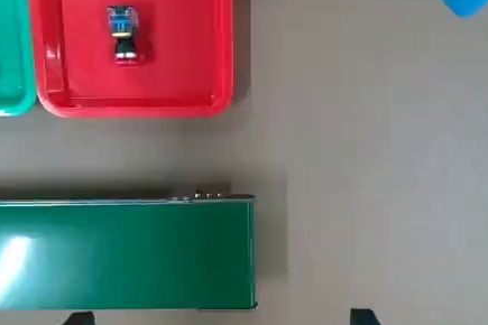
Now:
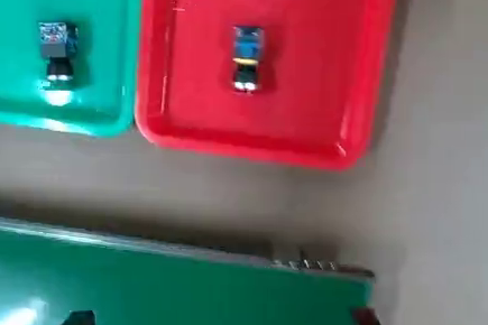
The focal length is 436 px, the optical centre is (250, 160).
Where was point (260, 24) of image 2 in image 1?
[131, 3]
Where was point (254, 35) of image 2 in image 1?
[125, 12]
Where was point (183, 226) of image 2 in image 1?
[97, 185]
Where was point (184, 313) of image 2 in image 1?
[103, 253]
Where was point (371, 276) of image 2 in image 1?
[253, 197]
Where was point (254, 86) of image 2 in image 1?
[134, 56]
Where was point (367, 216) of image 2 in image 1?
[248, 153]
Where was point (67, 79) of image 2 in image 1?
out of view
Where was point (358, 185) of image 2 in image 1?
[236, 127]
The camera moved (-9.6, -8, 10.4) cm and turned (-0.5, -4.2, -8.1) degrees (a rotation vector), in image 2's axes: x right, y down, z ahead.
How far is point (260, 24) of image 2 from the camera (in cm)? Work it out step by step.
Match in image 1: (131, 3)
Lens distortion: small
Corrected for the turn = (131, 3) rotated by (0.5, 4.2, 8.1) degrees = (187, -12)
Shift in x = 187 − 260 = -73 px
Pixels from centre = 187 − 250 = -63 px
Depth = (focal length × move right − pixels from centre × move ahead) ÷ shift = (436 × (-9.6) − (-63) × 10.4) ÷ (-73) = (-4185.6 − (-655.2)) ÷ (-73) = -3530.4 ÷ (-73) = 48.4 cm
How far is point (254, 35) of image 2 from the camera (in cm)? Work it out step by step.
Match in image 1: (125, 12)
Lens distortion: small
Corrected for the turn = (125, 12) rotated by (0.5, 4.2, 8.1) degrees = (180, -4)
Shift in x = 180 − 254 = -74 px
Pixels from centre = 180 − 250 = -70 px
Depth = (focal length × move right − pixels from centre × move ahead) ÷ shift = (436 × (-9.6) − (-70) × 10.4) ÷ (-74) = (-4185.6 − (-728)) ÷ (-74) = -3457.6 ÷ (-74) = 46.7 cm
